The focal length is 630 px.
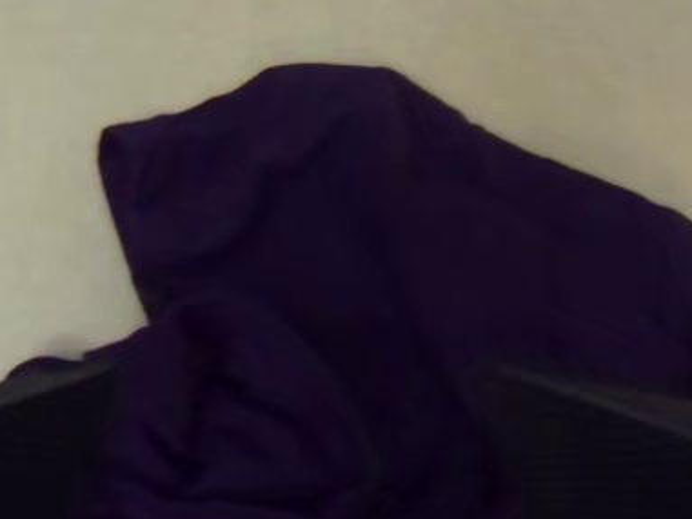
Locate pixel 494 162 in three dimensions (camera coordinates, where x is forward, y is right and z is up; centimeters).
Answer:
(30.2, 7.4, 4.7)

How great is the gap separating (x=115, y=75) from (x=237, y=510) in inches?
8.39

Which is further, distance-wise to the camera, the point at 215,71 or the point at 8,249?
the point at 215,71

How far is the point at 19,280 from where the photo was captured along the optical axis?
9.98 inches

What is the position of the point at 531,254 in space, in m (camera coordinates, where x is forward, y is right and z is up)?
(0.290, 0.088, 0.002)

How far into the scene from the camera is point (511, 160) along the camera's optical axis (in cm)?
30.4

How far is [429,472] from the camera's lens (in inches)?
9.92

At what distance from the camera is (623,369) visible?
283 millimetres

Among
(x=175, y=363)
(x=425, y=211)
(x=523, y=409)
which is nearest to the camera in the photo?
(x=523, y=409)

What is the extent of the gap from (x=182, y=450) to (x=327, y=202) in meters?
0.121

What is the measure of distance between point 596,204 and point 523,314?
3.07 inches

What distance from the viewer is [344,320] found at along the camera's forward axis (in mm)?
262

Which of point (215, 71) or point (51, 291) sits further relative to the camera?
point (215, 71)

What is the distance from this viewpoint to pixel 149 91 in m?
0.289

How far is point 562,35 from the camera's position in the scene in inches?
13.61

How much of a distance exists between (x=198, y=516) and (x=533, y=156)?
232 millimetres

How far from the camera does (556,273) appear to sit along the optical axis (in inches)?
11.41

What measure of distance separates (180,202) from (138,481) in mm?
121

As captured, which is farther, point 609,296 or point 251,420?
point 609,296

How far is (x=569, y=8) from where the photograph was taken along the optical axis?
13.93 inches

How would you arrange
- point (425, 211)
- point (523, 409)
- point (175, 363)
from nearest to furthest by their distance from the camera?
point (523, 409) → point (175, 363) → point (425, 211)

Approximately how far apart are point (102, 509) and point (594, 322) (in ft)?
0.774

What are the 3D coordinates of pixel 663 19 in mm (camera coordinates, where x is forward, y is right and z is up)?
(371, 223, 162)
